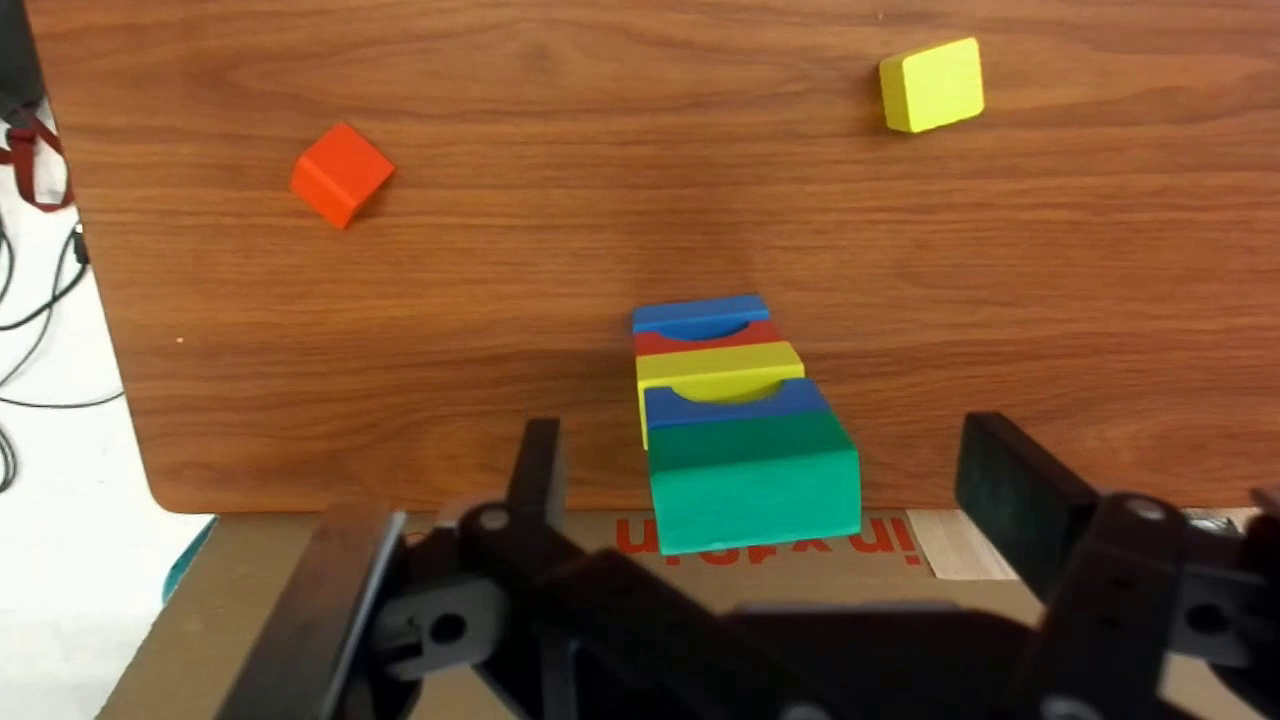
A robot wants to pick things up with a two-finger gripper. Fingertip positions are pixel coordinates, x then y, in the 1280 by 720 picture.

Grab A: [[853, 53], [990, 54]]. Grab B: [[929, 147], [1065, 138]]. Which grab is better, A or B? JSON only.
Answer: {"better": "A", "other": "finger_hits_object"}

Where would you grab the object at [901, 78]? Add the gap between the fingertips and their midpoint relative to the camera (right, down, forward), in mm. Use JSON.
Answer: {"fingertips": [[860, 102], [984, 69]], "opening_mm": 52, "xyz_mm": [118, -116, 308]}

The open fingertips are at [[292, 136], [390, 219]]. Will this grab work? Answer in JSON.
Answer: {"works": true}

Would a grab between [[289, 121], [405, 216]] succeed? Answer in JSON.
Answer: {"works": true}

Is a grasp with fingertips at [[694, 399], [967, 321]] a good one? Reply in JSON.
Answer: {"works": false, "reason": "finger_hits_object"}

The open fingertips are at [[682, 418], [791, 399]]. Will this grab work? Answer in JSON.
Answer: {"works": false, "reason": "too_narrow"}

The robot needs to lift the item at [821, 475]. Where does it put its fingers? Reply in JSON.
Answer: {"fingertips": [[614, 477], [872, 407]]}

